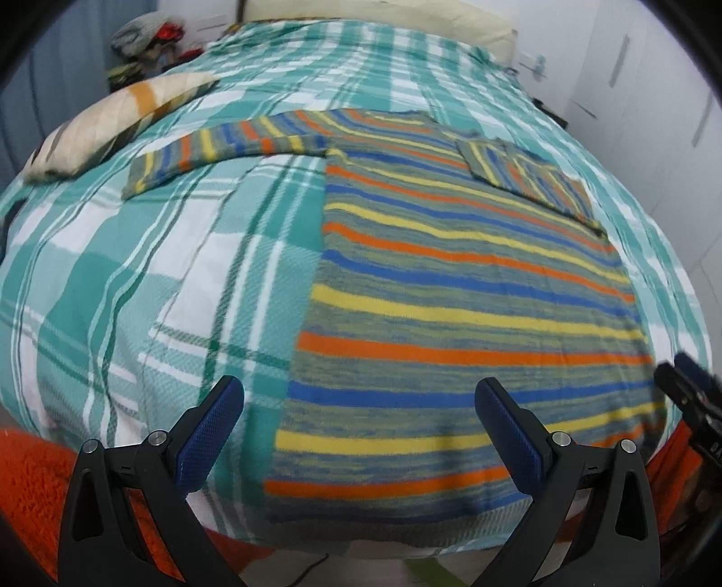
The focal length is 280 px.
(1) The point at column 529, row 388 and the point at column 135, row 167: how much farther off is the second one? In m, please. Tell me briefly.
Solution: By about 0.077 m.
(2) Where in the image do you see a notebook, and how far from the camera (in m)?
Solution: This photo doesn't show any notebook.
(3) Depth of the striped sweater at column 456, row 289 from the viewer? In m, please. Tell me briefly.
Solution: 0.182 m from the camera.
